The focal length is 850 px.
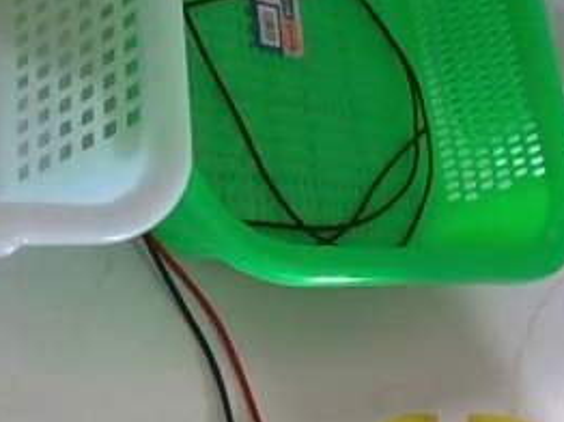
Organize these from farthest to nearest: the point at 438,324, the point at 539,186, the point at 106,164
the point at 438,324 → the point at 539,186 → the point at 106,164

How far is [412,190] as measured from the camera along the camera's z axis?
1.719 feet

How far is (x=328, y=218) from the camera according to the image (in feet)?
1.589

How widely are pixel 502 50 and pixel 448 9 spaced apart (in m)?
0.054

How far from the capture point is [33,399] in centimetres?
37.4

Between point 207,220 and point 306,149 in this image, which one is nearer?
point 207,220

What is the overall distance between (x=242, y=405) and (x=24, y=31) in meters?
0.199

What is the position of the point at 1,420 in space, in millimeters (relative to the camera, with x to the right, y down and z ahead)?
(-108, 82, 365)

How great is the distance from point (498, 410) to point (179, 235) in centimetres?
24.3

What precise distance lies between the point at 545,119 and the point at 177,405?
256 mm

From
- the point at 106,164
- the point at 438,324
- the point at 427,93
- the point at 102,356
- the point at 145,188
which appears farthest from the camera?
the point at 427,93

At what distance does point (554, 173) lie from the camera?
0.471 metres

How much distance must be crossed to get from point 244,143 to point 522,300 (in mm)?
223

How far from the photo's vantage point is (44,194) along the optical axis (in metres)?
0.364

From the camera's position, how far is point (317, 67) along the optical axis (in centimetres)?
51.2

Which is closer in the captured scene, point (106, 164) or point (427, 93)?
point (106, 164)

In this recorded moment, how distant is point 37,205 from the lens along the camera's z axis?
0.289 meters

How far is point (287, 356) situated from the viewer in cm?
44.5

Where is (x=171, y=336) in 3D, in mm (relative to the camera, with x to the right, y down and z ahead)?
(-49, 58, 414)

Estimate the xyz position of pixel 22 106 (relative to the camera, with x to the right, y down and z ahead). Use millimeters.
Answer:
(-109, -45, 385)

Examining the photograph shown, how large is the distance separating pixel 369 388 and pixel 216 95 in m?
0.178

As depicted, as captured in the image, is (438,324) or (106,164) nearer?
(106,164)

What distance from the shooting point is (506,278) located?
418 mm
